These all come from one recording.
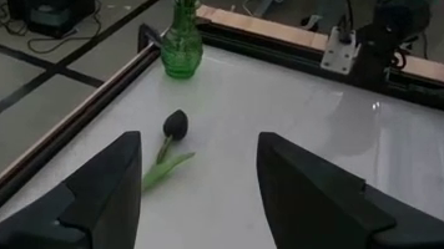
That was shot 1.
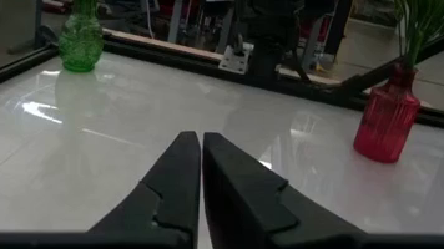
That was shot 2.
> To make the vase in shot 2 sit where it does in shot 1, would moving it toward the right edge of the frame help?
No.
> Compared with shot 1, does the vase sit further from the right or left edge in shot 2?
Left.
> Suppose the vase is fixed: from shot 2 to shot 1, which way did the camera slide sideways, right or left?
Right.
